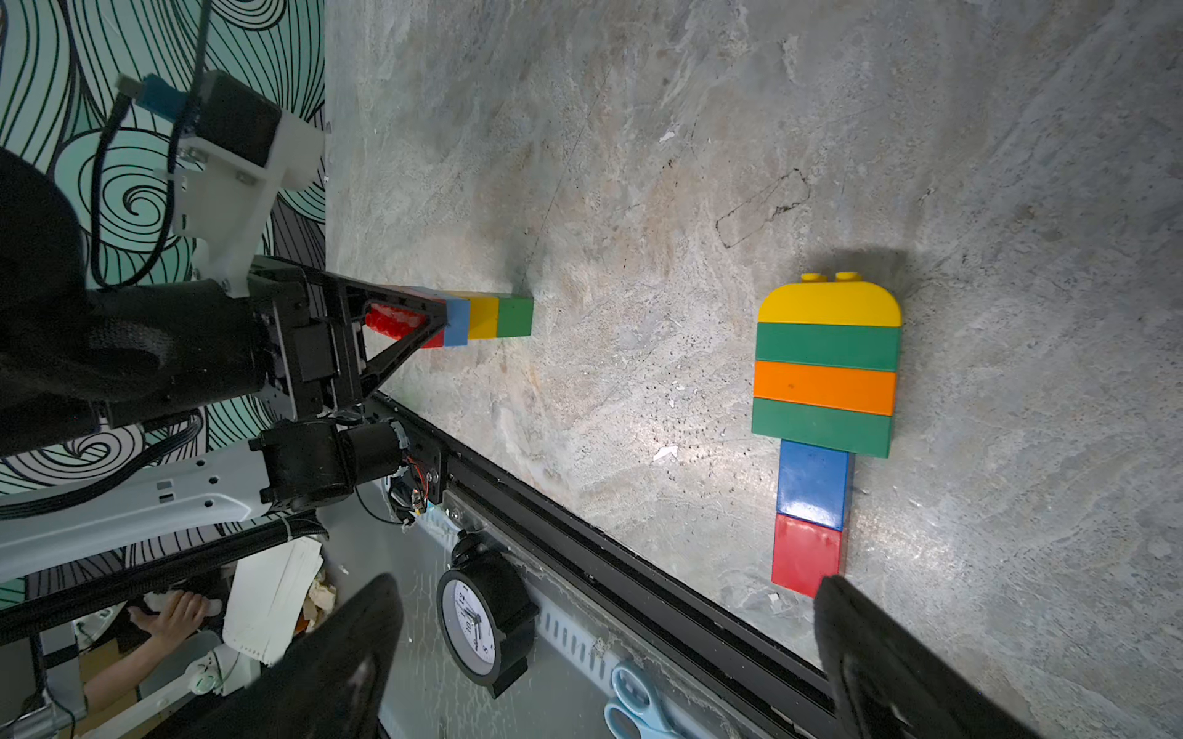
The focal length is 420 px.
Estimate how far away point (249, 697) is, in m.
0.063
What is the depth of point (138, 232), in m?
0.530
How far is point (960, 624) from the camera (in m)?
0.207
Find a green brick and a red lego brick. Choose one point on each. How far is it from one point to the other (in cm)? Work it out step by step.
Green brick: pixel (823, 427), depth ≈ 20.9 cm
Red lego brick: pixel (807, 547), depth ≈ 21.9 cm
Offset across the image ≈ 6.1 cm
Depth offset = 21.9 − 20.9 = 1.0 cm
Total distance = √(offset across the image² + depth offset²) = √(6.1² + 1.0²) = 6.2 cm
